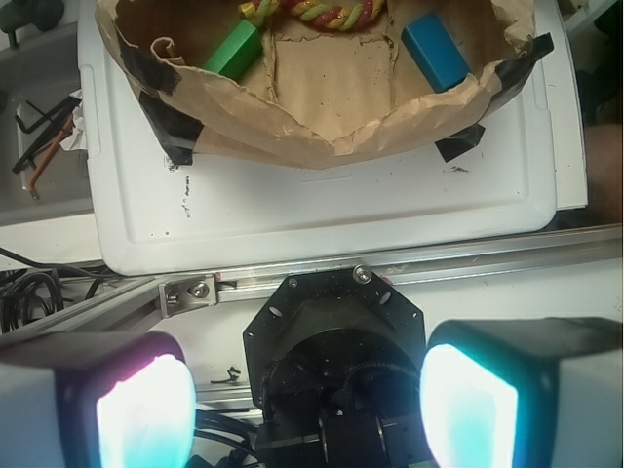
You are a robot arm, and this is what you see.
Operator: How far does the spot at pixel 397,171 lie from the point of view of this shot? Reply in plain English.
Robot: It's roughly 25.9 cm from the lens.
Operator: Distance from the spot at pixel 306,209 to the spot at pixel 371,183? Reply in plain English.
Robot: I'd say 5.7 cm.
Operator: I need to know if the spot at pixel 129,121 is closer than 11 cm to the camera. Reply YES or NO.
Robot: NO
Operator: Depth estimate for the spot at pixel 306,209, please. Reply in plain English.
Robot: Estimated at 26.1 cm.
Operator: How far into the scene is the spot at pixel 388,181, counting from the camera? Reply in plain English.
Robot: About 25.9 cm from the camera.
Operator: How far is the spot at pixel 371,183 from where the picture was taken? Reply in plain English.
Robot: I'd say 26.0 cm.
Operator: Depth to the spot at pixel 320,42, please. Reply in plain English.
Robot: 25.4 cm.
Operator: How far off is the spot at pixel 433,190 from whoever took this picture? Reply in plain English.
Robot: Maybe 25.9 cm.
